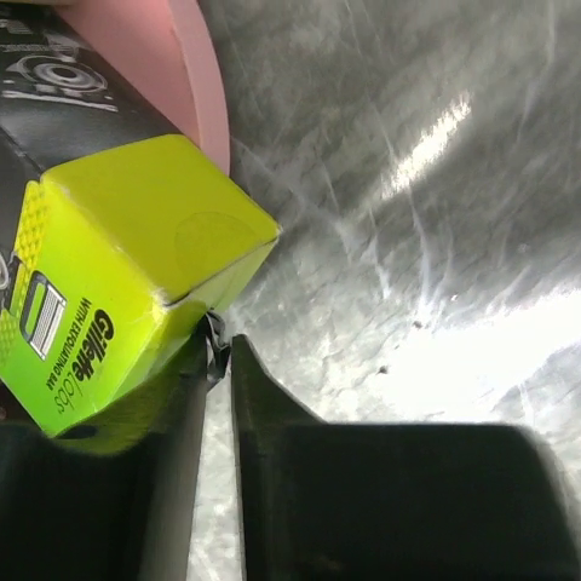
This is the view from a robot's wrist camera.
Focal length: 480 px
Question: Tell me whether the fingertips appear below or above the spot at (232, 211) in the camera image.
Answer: In the camera image, the fingertips are below the spot at (232, 211).

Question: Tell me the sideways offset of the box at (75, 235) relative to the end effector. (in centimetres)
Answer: It comes to 3.2 centimetres to the left.

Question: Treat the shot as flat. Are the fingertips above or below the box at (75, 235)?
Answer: In the shot, the fingertips are below the box at (75, 235).

